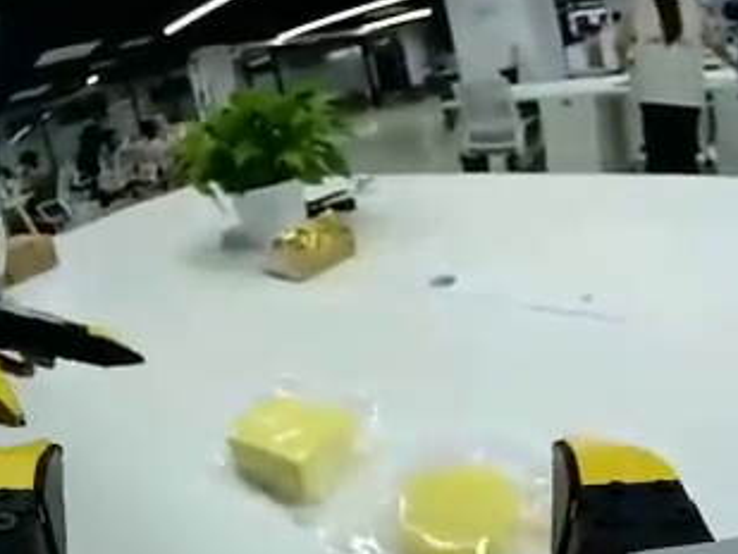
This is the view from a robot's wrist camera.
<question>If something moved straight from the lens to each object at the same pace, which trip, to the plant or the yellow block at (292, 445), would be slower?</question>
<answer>the plant</answer>
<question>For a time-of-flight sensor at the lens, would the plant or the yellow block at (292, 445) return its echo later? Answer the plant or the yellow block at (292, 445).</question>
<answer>the plant</answer>
